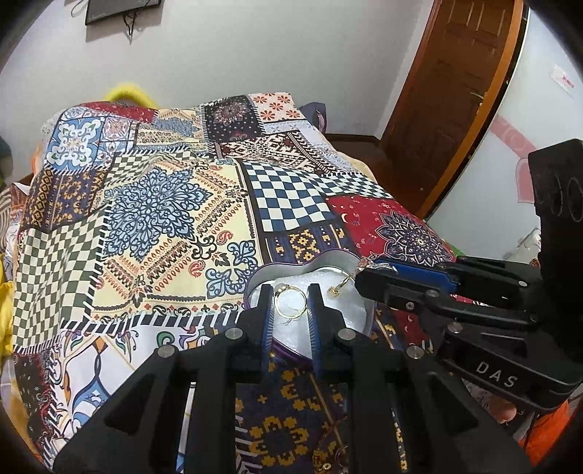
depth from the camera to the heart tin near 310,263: 17.8cm
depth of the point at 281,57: 104.1cm
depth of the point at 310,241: 22.7cm
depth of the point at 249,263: 20.3cm
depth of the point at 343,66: 125.1cm
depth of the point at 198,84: 95.8cm
